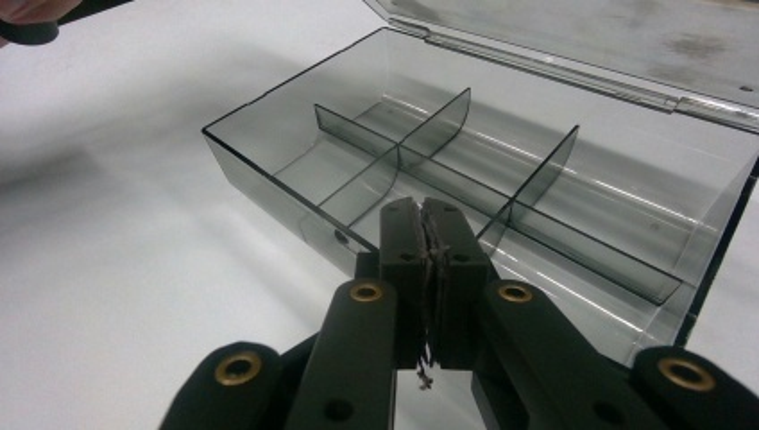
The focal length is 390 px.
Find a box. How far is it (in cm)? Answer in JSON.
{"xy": [591, 162], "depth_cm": 18.5}
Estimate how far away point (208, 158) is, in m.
0.23
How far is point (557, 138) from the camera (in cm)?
19.1
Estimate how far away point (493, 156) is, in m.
0.21
